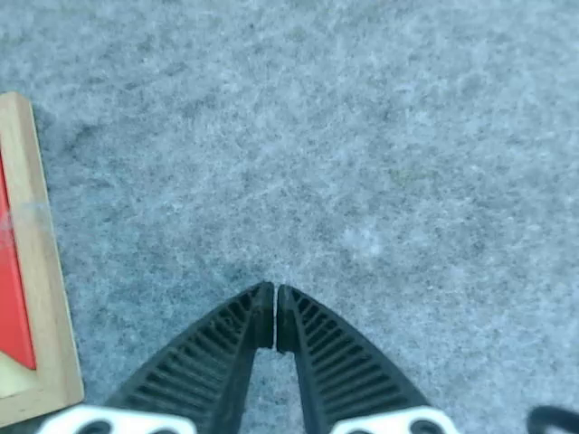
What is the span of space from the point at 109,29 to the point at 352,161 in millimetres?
116

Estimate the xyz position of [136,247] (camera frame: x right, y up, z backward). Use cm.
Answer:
(-5.9, -1.1, -14.9)

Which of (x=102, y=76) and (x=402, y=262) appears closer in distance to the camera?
(x=402, y=262)

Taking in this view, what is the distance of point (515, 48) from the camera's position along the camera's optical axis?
0.14 metres

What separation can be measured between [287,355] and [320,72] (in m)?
0.10

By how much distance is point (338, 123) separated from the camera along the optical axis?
14.7 centimetres

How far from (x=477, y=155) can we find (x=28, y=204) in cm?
16.0

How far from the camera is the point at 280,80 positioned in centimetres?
15.4

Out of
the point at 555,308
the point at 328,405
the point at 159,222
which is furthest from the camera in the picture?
the point at 159,222

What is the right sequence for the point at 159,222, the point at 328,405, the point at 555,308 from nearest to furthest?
the point at 328,405
the point at 555,308
the point at 159,222

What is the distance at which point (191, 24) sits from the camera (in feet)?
0.54

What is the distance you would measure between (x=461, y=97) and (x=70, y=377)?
16.4cm

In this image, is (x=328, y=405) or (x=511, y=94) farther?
(x=511, y=94)

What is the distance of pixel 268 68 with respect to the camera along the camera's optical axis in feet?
0.51

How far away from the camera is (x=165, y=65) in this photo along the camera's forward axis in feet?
0.53

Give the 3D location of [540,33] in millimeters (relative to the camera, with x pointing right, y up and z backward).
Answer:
(85, 65, -144)

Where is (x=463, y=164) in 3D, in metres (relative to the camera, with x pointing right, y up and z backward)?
(0.056, 0.018, -0.139)

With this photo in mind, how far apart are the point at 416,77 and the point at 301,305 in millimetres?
91

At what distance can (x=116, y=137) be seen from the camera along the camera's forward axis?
15.9 centimetres

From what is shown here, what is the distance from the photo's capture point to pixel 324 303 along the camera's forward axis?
13.7cm

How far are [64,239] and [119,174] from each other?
32 mm

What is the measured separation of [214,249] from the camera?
0.14 metres
